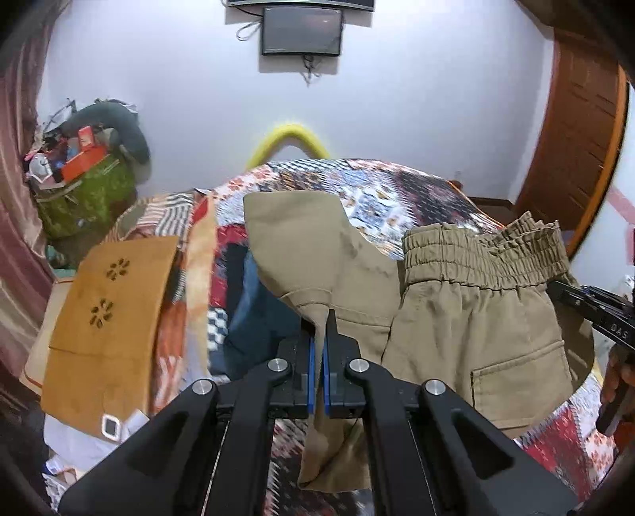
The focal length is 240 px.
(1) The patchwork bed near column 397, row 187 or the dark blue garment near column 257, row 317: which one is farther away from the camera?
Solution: the patchwork bed
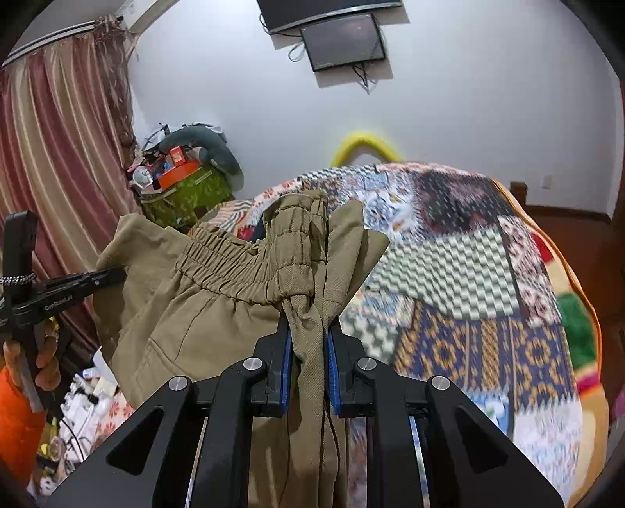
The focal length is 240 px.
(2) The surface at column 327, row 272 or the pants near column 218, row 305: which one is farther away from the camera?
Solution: the pants near column 218, row 305
